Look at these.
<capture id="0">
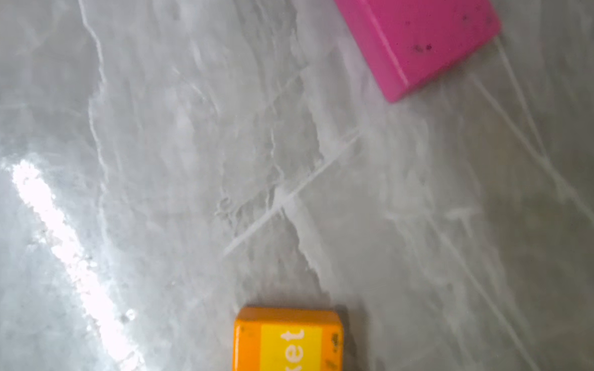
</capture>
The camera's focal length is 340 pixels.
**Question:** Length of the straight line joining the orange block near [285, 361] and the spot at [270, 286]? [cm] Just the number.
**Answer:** 2

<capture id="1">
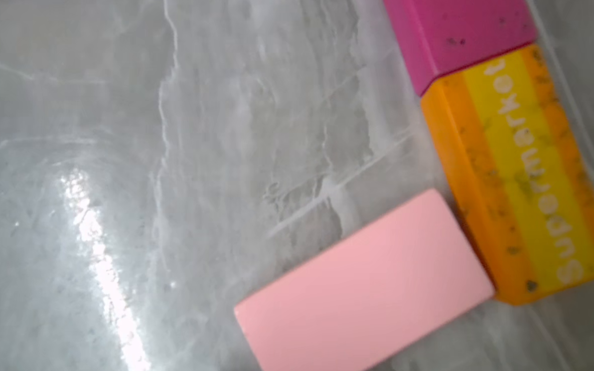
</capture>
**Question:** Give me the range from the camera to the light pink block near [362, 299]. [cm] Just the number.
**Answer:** 8

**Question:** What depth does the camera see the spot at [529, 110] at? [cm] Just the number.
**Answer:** 9

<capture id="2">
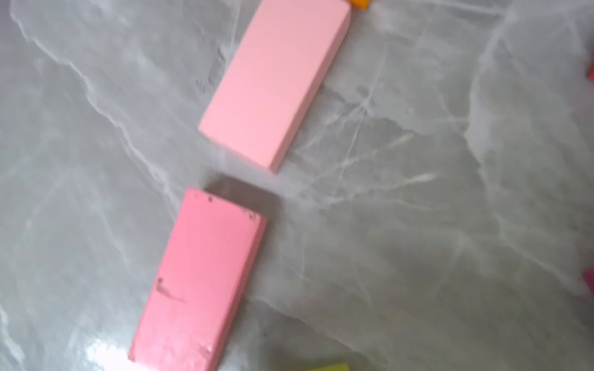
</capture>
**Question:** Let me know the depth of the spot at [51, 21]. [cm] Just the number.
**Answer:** 15

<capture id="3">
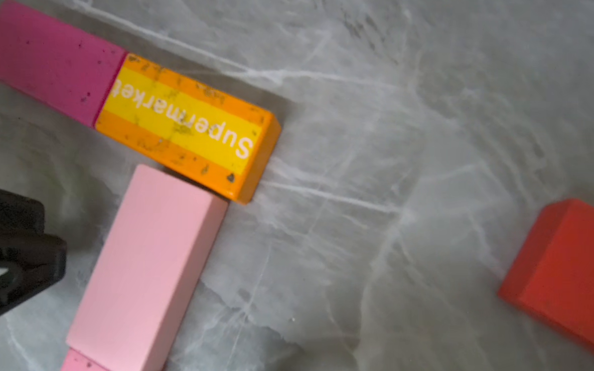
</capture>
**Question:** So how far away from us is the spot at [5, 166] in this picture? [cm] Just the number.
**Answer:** 14

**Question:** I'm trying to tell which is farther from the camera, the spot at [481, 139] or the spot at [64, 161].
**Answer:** spot at [64, 161]

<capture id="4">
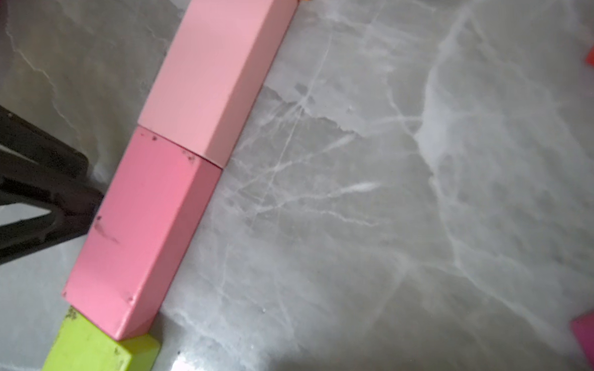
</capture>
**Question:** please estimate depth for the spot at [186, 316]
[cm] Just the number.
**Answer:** 11

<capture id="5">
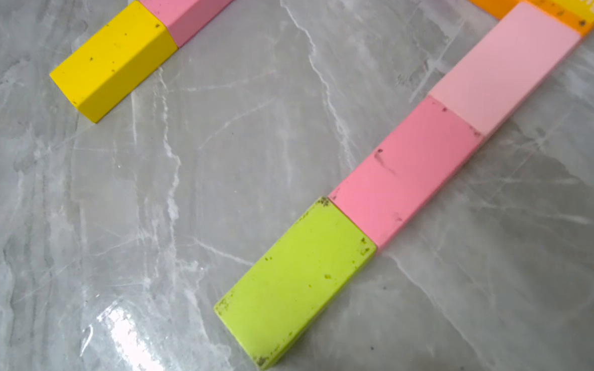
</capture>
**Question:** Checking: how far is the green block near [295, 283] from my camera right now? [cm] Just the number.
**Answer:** 13

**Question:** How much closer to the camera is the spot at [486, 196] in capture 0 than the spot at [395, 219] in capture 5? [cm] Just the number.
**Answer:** 3

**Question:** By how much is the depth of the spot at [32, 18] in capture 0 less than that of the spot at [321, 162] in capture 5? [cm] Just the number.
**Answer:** 6

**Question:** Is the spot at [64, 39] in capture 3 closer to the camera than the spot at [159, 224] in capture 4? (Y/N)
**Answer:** N

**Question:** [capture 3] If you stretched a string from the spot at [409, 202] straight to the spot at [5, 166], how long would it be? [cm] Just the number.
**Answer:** 16

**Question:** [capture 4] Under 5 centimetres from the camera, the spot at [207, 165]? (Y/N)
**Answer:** N

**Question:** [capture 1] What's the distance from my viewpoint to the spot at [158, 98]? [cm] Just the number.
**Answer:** 11

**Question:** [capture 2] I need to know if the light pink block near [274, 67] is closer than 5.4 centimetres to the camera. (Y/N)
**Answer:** N

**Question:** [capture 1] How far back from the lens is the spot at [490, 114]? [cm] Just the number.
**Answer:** 9

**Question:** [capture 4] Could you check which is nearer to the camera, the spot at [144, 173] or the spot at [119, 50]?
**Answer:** spot at [144, 173]

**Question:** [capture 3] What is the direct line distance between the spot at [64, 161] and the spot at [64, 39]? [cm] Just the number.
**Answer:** 4

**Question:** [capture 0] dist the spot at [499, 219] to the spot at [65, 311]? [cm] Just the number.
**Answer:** 13

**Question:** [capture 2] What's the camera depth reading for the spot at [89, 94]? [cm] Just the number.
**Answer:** 14

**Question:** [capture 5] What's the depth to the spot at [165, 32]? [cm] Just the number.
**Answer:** 18

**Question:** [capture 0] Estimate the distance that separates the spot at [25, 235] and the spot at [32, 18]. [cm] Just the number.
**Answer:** 6

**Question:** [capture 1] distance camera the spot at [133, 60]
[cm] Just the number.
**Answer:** 11

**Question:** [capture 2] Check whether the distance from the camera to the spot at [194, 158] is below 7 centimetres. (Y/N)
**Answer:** N

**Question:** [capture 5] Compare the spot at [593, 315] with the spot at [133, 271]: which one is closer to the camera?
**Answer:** spot at [593, 315]

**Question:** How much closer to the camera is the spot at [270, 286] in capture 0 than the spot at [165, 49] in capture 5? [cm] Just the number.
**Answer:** 9

